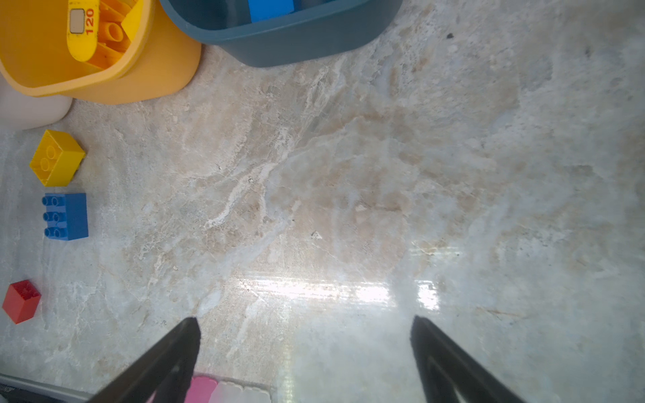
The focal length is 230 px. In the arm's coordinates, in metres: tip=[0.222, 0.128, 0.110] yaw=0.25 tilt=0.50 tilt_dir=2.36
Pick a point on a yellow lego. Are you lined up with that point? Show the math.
Yellow lego: at (59, 154)
Going straight down, the gripper lands at: (335, 260)
Offset right in the image ≈ -0.289 m
Offset up in the image ≈ 0.089 m
Image right, in the arm's axes = (cos(yaw), sin(yaw)) = (cos(0.25), sin(0.25)) = (0.969, 0.247)
Image up, in the arm's axes = (-sin(yaw), cos(yaw)) = (-0.247, 0.969)
Move = offset right · image right + offset up · image up = -0.289 · (0.969, 0.247) + 0.089 · (-0.247, 0.969) = (-0.302, 0.015) m
New position = tip + move = (0.222, 0.128) + (-0.302, 0.015) = (-0.080, 0.143) m
Length of the move = √((-0.302)² + 0.015²) = 0.302 m
Lined up (within 0.02 m)? 0.302 ≥ 0.02, so no
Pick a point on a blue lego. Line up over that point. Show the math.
Blue lego: at (66, 216)
Going straight down, the gripper lands at: (335, 260)
Offset right in the image ≈ -0.287 m
Offset up in the image ≈ 0.029 m
Image right, in the arm's axes = (cos(yaw), sin(yaw)) = (cos(0.25), sin(0.25)) = (0.969, 0.247)
Image up, in the arm's axes = (-sin(yaw), cos(yaw)) = (-0.247, 0.969)
Move = offset right · image right + offset up · image up = -0.287 · (0.969, 0.247) + 0.029 · (-0.247, 0.969) = (-0.285, -0.043) m
New position = tip + move = (0.222, 0.128) + (-0.285, -0.043) = (-0.063, 0.085) m
Length of the move = √((-0.285)² + (-0.043)²) = 0.288 m
Lined up before moving (within 0.02 m)? 0.288 ≥ 0.02, so no
